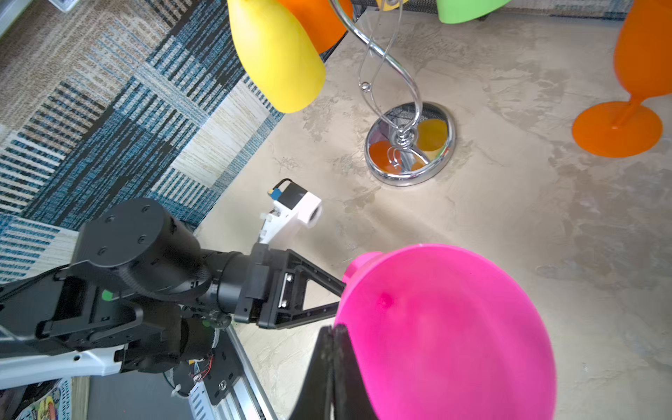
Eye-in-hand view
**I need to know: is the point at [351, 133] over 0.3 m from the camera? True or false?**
true

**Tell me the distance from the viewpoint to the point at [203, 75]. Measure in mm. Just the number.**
515

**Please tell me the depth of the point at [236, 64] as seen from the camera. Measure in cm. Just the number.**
54.5

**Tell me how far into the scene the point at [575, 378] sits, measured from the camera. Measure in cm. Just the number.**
23.2

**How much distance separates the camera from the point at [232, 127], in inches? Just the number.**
24.0

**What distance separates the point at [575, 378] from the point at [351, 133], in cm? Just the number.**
43.7

